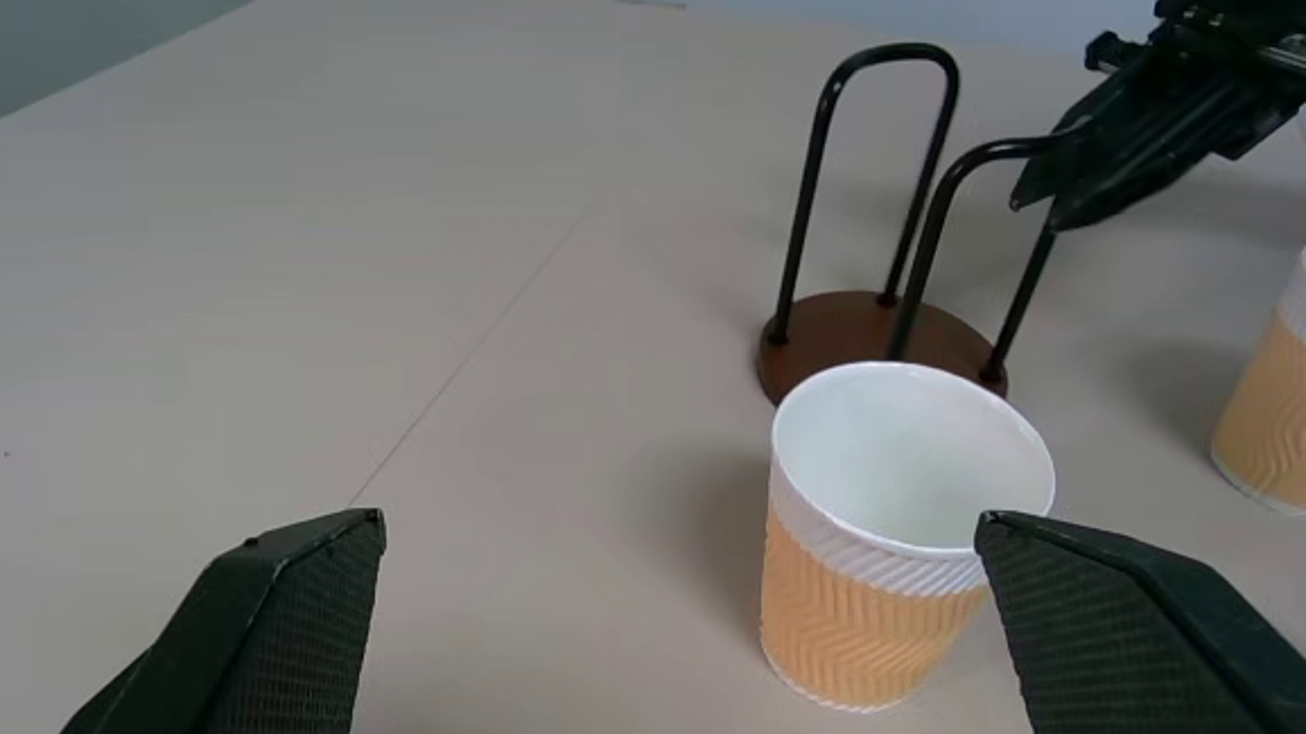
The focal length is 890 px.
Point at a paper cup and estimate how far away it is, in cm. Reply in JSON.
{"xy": [891, 450], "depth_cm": 26.7}
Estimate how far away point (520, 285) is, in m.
0.44
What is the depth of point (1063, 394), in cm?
37.8
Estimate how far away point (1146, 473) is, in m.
0.35
